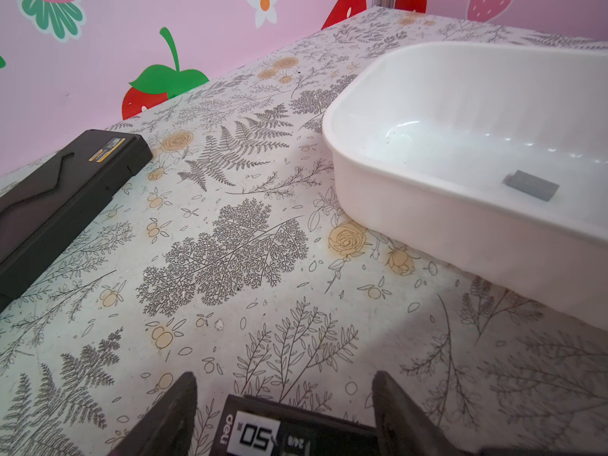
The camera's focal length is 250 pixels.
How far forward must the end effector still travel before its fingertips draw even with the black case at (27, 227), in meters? 0.137 meters
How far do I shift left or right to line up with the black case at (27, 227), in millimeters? 215 millimeters to the left
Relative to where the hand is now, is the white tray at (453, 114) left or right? right
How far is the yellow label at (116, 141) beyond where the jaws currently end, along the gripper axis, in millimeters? 230 millimeters
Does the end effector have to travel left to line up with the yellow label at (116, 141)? yes
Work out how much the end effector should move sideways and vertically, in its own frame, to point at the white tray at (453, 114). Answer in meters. 0.152 meters to the right, then 0.078 meters up
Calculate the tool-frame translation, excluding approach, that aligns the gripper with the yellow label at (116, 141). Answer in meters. 0.180 meters to the left, then 0.052 meters up
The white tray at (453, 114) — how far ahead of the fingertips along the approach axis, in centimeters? 18.7 centimeters
